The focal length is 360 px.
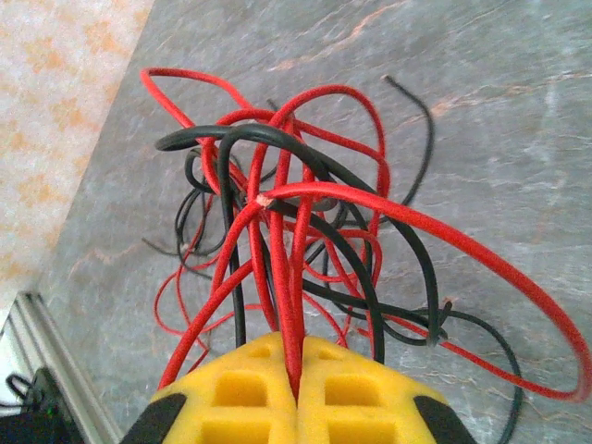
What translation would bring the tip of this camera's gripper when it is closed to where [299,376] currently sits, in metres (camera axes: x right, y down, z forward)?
(0.000, -0.005, -0.023)

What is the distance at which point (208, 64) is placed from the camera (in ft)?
1.402

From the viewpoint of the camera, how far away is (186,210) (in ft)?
1.200

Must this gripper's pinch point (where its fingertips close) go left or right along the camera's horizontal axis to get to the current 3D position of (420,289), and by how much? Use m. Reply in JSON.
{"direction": "right", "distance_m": 0.070}

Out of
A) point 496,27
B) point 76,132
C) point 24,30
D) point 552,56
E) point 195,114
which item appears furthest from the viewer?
point 76,132

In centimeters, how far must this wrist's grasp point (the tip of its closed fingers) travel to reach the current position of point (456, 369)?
13.5

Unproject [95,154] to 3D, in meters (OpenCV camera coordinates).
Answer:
(-0.325, -0.102, 0.572)

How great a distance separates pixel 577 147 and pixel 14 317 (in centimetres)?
75.4

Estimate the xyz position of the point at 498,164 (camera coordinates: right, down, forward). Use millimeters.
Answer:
(112, -31, 203)

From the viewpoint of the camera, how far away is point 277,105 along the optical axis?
331mm

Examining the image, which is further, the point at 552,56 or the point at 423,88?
the point at 423,88

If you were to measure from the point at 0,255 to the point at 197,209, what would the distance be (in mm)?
465

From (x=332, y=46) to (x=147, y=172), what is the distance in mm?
277

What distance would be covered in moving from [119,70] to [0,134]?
0.216m

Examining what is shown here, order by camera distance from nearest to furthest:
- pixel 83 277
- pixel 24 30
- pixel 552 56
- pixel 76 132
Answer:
pixel 552 56
pixel 83 277
pixel 24 30
pixel 76 132

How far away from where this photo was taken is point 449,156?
22.2 centimetres

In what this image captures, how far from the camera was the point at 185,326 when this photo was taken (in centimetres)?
33.2

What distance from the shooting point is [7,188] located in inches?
22.83

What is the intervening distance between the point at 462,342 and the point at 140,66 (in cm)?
57.9

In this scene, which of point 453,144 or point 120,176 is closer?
point 453,144

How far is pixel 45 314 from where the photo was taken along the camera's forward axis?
1.764ft

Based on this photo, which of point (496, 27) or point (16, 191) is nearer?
point (496, 27)

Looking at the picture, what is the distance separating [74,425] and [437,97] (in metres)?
0.483

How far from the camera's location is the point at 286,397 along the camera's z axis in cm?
6.3

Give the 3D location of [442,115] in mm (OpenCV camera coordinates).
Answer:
(92, -67, 231)

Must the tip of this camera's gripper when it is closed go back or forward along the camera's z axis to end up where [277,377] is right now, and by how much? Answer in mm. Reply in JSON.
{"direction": "back", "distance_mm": 24}

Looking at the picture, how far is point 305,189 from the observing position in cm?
8.1
